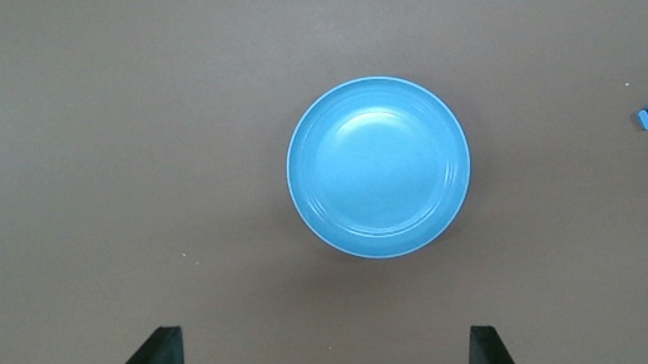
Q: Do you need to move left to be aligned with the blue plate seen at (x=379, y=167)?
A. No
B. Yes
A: A
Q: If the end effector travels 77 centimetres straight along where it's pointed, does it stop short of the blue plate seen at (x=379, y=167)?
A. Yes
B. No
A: B
